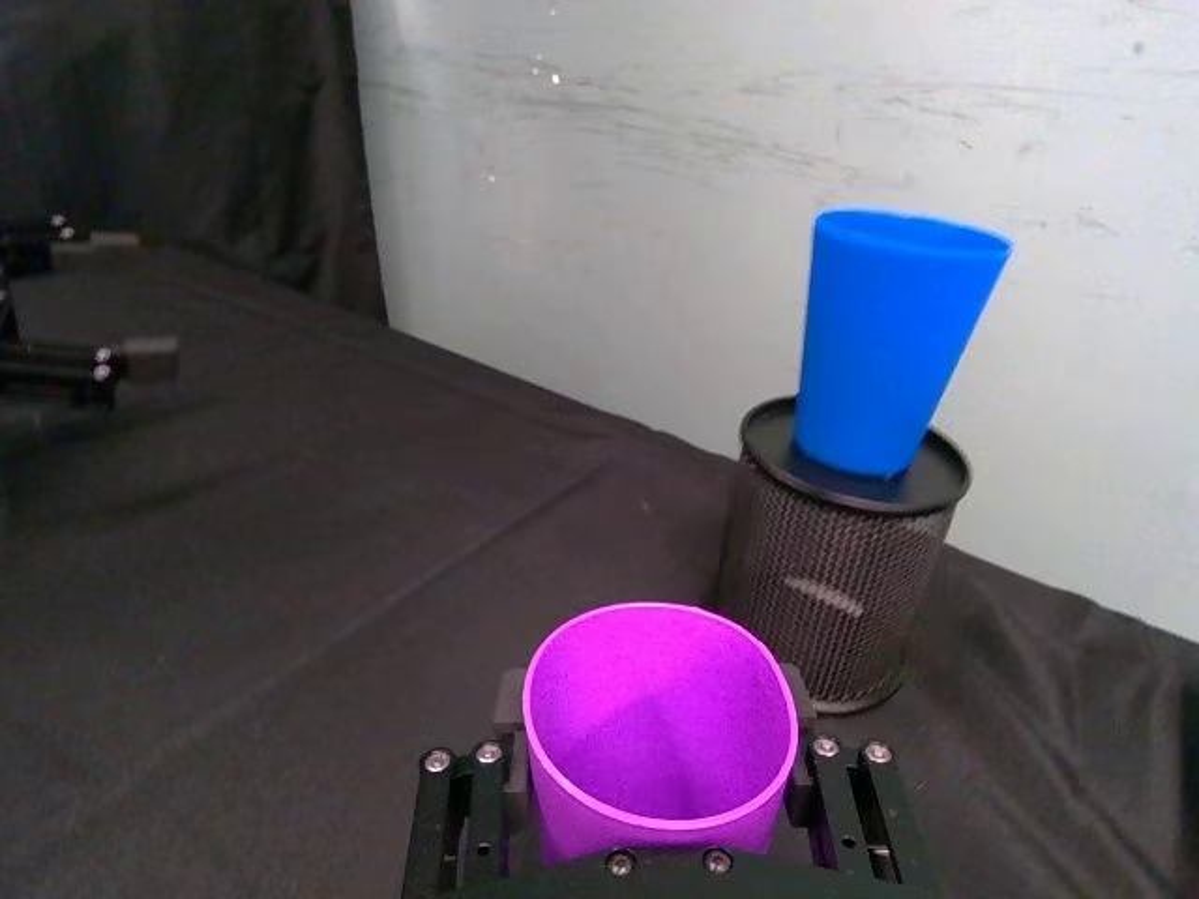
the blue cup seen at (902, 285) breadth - 5.0 centimetres
